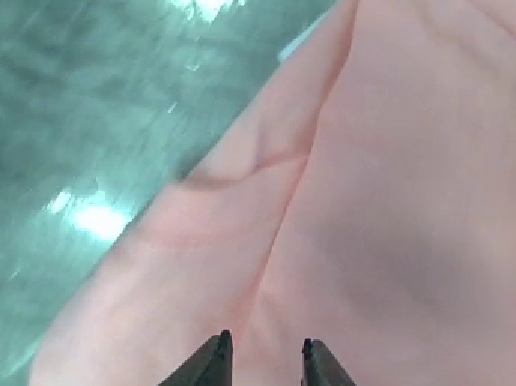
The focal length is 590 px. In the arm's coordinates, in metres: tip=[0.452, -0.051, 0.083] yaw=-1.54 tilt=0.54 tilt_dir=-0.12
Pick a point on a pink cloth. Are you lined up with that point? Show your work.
Pink cloth: at (497, 186)
Spot straight below the gripper: (258, 265)
Offset right in the picture ≈ 0.086 m
Offset up in the picture ≈ 0.027 m
Picture right, in the arm's axes = (cos(yaw), sin(yaw)) = (cos(-1.54), sin(-1.54)) = (0.031, -1.000)
Picture up, in the arm's axes = (-sin(yaw), cos(yaw)) = (1.000, 0.031)
Move = offset right × picture right + offset up × picture up = 0.086 × (0.031, -1.000) + 0.027 × (1.000, 0.031) = (0.030, -0.085) m
Target = tip + move = (0.452, -0.051) + (0.030, -0.085) = (0.482, -0.136) m
Distance to move = √(0.030² + (-0.085)²) = 0.090 m
Lined up (within 0.02 m)? 0.090 ≥ 0.02, so no
